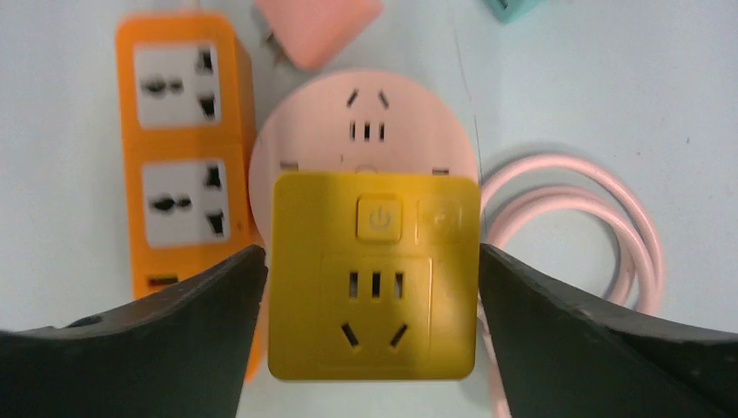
[request] How far ahead of the fingertips, in the direction they point, is the pink charger at (316, 25), in cm?
[reply] 8.4 centimeters.
[request] Still short of the round pink socket at (362, 121) after the jaws advance 2.8 centimeters straight ahead?
[reply] Yes.
[request] Would you say the pink charger at (316, 25) is left or right of the gripper?
[reply] Left.
